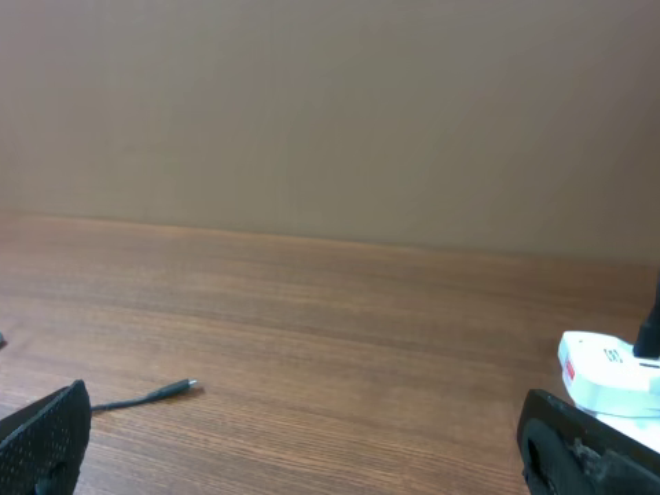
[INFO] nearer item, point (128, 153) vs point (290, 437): point (290, 437)
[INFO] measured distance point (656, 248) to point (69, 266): 750mm
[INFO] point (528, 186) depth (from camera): 571mm
